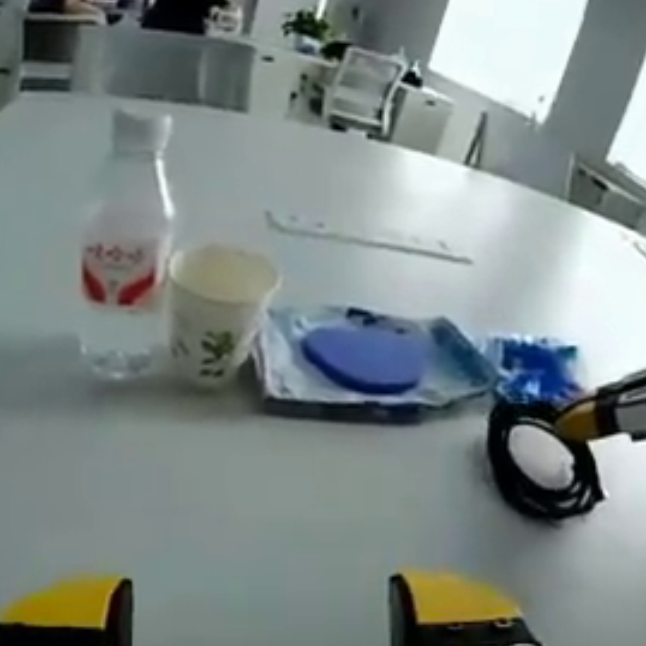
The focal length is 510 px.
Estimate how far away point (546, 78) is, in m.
2.690
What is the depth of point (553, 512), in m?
0.311
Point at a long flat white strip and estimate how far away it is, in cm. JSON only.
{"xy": [366, 238], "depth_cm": 61.3}
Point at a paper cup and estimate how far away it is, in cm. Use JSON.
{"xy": [226, 310], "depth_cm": 30.1}
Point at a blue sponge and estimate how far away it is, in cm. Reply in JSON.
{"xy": [361, 356], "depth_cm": 39.4}
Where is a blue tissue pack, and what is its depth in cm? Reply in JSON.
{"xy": [531, 371], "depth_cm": 44.8}
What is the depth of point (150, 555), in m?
0.241
